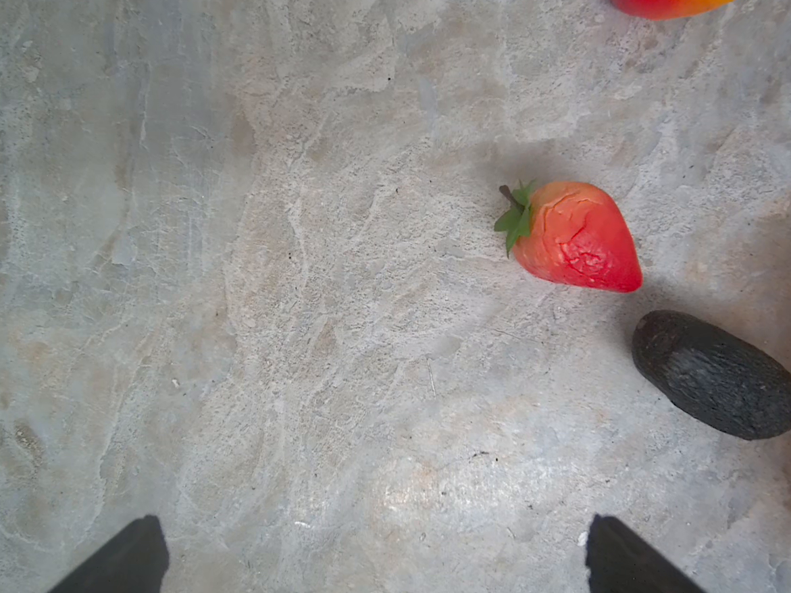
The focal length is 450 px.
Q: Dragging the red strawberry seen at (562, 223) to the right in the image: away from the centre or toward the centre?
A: away from the centre
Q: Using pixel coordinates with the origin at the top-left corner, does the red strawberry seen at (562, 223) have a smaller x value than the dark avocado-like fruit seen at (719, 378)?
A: yes
